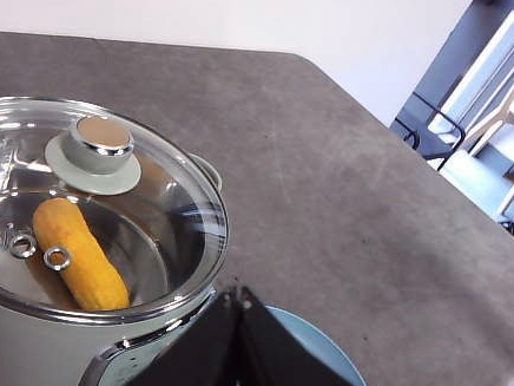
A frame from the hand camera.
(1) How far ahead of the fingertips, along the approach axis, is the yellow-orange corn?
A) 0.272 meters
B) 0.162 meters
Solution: A)
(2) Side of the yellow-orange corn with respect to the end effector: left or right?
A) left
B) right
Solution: A)
